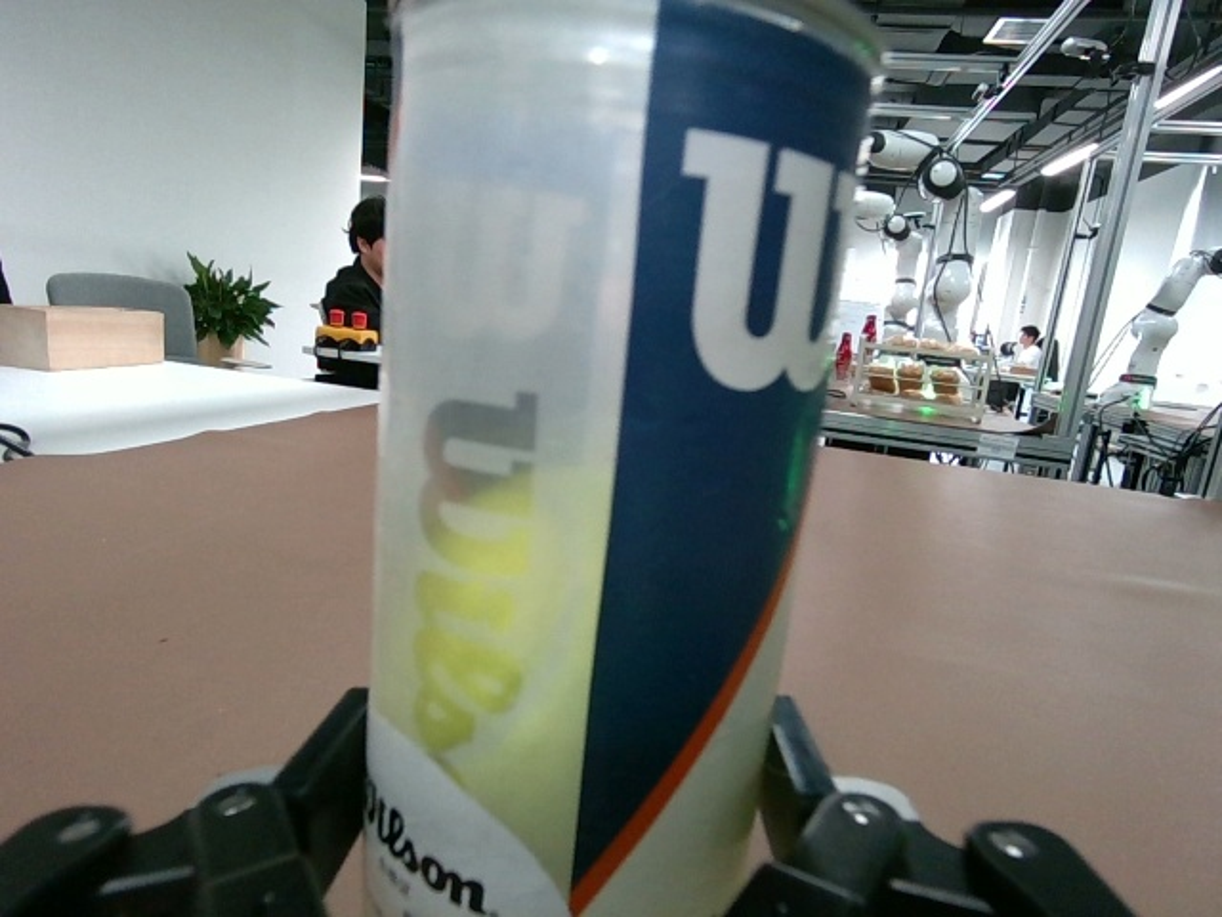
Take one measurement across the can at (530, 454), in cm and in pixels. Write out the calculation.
True size ~ 6.5 cm
Opposite edges: (378, 449), (813, 466)
Size in the image = sqrt((813 - 378)**2 + (466 - 449)**2) = 435 px
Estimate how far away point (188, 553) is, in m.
0.45
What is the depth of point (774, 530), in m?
0.11
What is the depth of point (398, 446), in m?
0.10
